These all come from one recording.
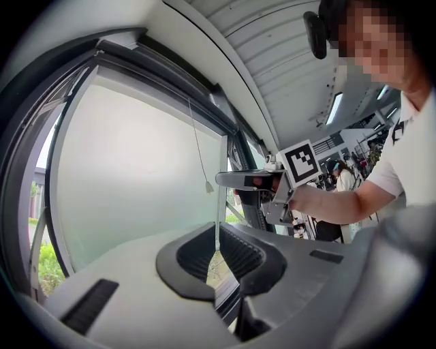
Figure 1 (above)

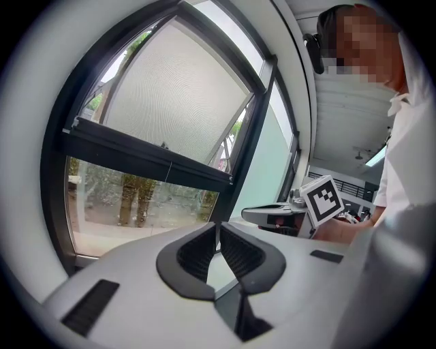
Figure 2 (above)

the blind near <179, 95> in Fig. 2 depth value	518 millimeters
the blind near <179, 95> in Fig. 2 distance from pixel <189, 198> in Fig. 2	696 millimeters
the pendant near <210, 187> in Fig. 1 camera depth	603 millimeters
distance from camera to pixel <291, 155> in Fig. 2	1876 millimeters
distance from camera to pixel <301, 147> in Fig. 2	2404 millimeters
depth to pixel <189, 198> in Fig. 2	737 millimeters
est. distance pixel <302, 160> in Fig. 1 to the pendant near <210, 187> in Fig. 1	508 millimeters
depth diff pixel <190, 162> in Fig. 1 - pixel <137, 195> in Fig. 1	193 millimeters
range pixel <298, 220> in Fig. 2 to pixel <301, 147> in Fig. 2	3289 millimeters
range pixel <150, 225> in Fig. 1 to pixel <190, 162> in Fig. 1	332 millimeters
